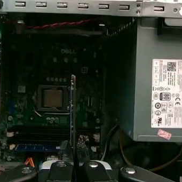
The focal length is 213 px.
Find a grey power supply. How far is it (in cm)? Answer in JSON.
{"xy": [167, 91], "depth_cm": 23.7}
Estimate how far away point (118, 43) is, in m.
0.32
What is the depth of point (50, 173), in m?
0.10
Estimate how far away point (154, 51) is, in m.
0.24
